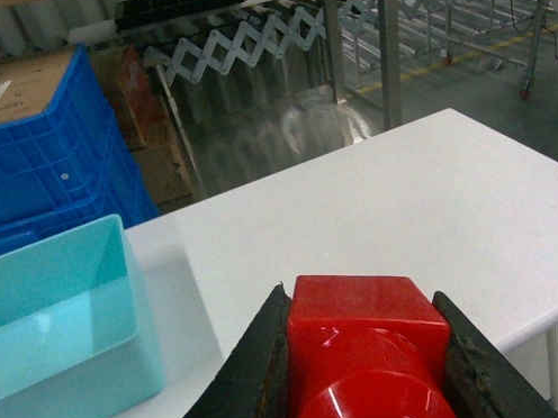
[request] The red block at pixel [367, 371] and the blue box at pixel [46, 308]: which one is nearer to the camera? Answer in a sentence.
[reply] Of the blue box at pixel [46, 308] and the red block at pixel [367, 371], the one nearer the lens is the red block.
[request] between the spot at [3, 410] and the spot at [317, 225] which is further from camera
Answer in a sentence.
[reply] Between the spot at [3, 410] and the spot at [317, 225], the more distant from the lens is the spot at [317, 225].
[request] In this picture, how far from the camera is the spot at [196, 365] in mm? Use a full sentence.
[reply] The distance from the camera to the spot at [196, 365] comes out to 525 mm.
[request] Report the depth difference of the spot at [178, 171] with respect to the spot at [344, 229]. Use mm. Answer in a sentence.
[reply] In this image, the spot at [178, 171] is behind the spot at [344, 229] by roughly 594 mm.
